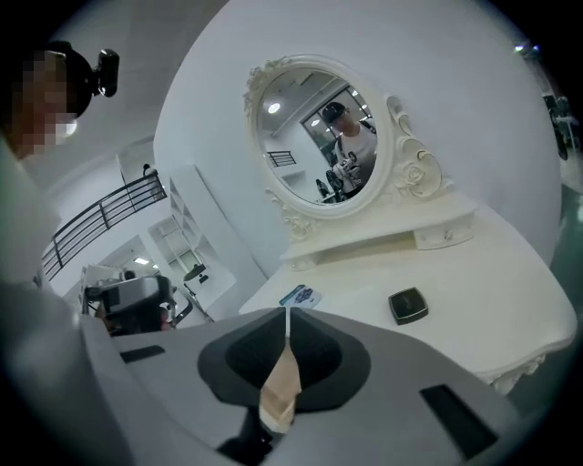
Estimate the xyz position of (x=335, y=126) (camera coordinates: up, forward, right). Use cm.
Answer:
(38.6, 38.4, 16.0)

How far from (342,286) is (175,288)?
246.2 centimetres

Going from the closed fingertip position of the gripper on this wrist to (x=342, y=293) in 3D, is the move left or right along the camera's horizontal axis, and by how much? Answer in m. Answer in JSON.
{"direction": "right", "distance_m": 0.159}

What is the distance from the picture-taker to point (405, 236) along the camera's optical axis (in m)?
0.38

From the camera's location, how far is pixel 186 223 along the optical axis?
4.453 ft

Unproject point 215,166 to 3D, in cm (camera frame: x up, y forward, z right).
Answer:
(55.0, 89.6, -55.8)

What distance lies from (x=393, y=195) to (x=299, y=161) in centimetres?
38.3

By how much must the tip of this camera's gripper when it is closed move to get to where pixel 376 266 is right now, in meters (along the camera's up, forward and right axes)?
(-0.030, 0.266, 0.272)

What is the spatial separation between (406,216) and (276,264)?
912mm

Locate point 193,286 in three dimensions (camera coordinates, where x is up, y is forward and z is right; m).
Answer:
(-0.791, 1.953, -1.592)

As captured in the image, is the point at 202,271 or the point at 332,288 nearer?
the point at 332,288

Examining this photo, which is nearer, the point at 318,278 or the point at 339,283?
the point at 339,283

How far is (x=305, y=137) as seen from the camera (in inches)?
18.20

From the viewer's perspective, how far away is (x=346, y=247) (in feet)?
1.78

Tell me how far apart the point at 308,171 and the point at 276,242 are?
52.8 cm

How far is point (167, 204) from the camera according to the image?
2.38 metres

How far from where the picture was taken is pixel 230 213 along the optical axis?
1.11m

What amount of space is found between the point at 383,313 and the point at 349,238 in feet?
0.83

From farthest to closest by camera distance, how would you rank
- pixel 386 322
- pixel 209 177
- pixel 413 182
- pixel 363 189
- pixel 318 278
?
pixel 209 177
pixel 318 278
pixel 363 189
pixel 413 182
pixel 386 322

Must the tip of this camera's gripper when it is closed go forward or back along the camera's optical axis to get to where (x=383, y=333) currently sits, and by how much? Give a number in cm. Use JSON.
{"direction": "back", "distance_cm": 4.8}

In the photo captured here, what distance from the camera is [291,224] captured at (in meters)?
0.67

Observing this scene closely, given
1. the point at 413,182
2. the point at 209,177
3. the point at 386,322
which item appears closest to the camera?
the point at 386,322

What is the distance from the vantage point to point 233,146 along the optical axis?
0.70 m

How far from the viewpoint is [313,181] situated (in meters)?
0.54

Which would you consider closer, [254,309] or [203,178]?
[254,309]

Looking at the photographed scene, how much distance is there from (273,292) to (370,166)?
626 millimetres

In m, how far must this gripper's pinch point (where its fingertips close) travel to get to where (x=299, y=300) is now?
0.37
